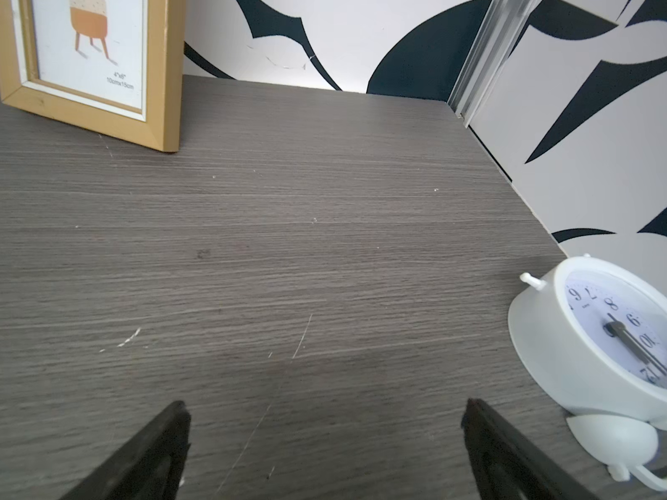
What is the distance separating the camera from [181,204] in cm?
21.2

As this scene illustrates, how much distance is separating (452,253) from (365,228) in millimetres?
74

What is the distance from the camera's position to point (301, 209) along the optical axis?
0.231 metres

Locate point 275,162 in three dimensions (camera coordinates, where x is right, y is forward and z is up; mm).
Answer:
(-54, 262, 75)

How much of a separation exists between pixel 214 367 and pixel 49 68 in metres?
0.267

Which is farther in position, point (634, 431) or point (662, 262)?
point (662, 262)

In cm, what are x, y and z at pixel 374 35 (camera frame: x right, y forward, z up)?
(5.5, 38.9, 27.3)

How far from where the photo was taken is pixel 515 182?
1.261 ft

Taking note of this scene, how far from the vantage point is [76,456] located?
0.383ft

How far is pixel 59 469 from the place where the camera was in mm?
113

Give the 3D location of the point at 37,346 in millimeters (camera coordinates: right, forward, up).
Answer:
(-149, 139, -45)

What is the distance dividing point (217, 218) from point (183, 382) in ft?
0.358

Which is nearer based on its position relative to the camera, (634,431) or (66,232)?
(634,431)

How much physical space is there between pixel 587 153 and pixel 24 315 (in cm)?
47.3

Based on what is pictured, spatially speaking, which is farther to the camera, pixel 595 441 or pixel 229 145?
pixel 229 145

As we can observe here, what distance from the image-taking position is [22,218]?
18.1 centimetres

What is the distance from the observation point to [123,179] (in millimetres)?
217

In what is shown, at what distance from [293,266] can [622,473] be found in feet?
0.693

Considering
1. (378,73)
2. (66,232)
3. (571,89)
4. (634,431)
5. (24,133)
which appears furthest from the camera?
(378,73)

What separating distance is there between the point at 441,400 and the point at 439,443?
20 millimetres

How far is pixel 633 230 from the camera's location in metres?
0.265

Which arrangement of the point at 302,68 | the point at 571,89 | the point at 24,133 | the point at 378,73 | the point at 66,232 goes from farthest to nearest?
the point at 378,73, the point at 302,68, the point at 571,89, the point at 24,133, the point at 66,232

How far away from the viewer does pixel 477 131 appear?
0.447 meters
